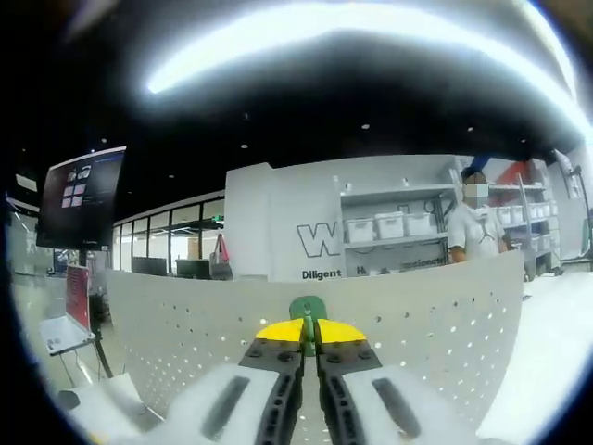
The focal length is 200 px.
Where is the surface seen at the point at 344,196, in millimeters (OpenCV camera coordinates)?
(401, -342, 2085)

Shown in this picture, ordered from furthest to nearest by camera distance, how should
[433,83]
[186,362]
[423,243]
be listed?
[423,243], [433,83], [186,362]

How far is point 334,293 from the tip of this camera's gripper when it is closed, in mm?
32

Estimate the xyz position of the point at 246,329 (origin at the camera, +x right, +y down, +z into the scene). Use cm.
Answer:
(-5.9, 10.0, 16.7)

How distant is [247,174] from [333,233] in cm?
157.3

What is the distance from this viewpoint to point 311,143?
8.126ft

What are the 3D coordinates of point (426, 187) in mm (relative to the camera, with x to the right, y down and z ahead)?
(1405, -469, 1970)

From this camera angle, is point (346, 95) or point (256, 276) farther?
point (256, 276)

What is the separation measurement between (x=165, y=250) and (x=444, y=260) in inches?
212.92

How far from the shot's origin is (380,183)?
2.55m

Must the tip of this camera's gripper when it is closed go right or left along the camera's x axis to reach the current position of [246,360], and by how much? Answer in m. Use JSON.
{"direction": "left", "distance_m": 0.034}

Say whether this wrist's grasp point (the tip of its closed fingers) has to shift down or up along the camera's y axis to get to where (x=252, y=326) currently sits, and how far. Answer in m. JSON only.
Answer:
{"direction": "down", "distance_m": 0.040}

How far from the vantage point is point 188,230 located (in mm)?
3714

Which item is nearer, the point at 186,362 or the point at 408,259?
the point at 186,362

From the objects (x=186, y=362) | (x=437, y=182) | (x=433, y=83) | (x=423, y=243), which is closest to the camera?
(x=186, y=362)

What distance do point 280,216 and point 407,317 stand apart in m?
2.66

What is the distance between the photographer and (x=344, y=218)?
8.113 feet

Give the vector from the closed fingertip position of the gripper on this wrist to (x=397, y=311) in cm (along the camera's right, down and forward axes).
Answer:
(6.5, 1.7, 1.6)

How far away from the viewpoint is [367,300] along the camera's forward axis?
15.1 centimetres

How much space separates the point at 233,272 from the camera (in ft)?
8.52

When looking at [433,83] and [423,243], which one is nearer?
[433,83]

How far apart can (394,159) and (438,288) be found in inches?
113.63

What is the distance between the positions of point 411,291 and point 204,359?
0.783 feet

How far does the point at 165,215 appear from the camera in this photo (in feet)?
12.81

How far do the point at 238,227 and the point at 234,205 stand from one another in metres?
0.36

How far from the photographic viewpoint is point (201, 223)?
11.999 ft

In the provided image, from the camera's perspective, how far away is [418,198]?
2.27m
